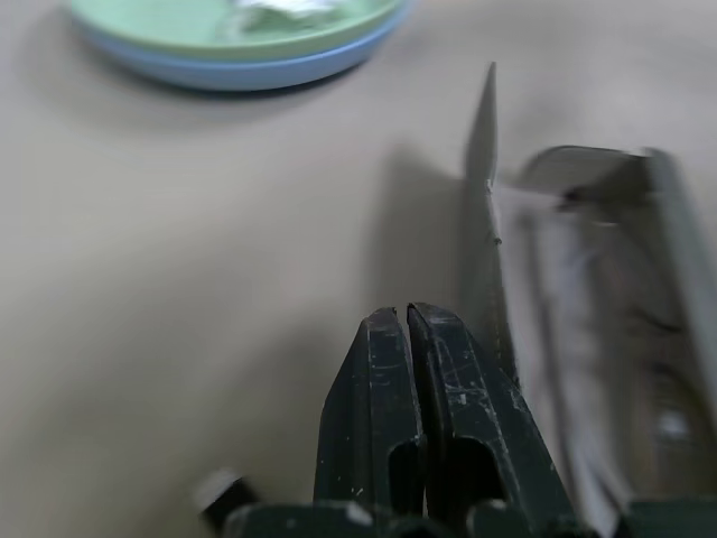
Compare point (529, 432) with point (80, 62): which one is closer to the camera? Between point (529, 432) and point (80, 62), the lens is nearest to point (529, 432).
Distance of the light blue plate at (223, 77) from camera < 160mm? No.
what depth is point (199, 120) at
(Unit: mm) Point (199, 120) appears at a camera distance of 203mm.
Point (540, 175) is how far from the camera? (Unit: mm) Point (540, 175) has a depth from the camera of 181mm.
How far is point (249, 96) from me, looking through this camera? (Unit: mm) Point (249, 96) lies at roughly 213mm from the camera.
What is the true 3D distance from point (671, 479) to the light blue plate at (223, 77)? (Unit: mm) The distance from point (671, 479) to the light blue plate at (223, 77) is 222mm.
